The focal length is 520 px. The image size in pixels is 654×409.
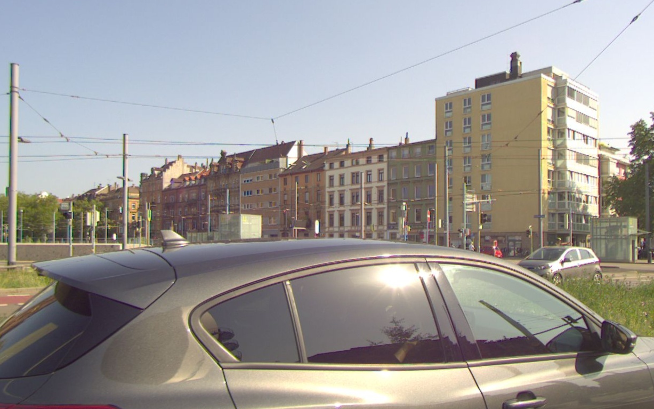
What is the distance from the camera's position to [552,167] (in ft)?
240

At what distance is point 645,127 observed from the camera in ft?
236

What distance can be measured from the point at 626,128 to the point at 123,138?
2617 inches

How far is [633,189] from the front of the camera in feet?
225

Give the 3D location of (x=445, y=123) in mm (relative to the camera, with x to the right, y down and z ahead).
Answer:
(17403, -11391, 79924)

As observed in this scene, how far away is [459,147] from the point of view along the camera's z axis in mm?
77956

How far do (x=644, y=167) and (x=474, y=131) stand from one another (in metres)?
20.9

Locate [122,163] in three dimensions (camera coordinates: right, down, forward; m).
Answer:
(-11.34, -2.16, 28.47)

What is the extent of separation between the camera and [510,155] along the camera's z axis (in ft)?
238

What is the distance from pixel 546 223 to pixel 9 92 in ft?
223

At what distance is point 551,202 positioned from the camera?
2869 inches

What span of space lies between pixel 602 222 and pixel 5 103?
52.9 metres

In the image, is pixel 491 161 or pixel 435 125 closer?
pixel 491 161

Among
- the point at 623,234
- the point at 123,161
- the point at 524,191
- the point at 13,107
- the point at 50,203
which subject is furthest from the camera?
the point at 524,191

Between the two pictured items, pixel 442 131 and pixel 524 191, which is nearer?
pixel 524 191

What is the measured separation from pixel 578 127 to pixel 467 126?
14.8m

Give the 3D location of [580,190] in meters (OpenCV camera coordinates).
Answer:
(35.55, -1.82, 76.81)

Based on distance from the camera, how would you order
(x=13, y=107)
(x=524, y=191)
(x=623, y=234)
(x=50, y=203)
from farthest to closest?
1. (x=524, y=191)
2. (x=623, y=234)
3. (x=50, y=203)
4. (x=13, y=107)

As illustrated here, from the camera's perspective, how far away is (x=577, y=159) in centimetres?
7602

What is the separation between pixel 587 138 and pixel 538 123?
13.1 metres

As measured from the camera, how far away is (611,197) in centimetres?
6742

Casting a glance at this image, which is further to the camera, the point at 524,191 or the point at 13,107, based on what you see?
the point at 524,191

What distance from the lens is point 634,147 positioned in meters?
70.4
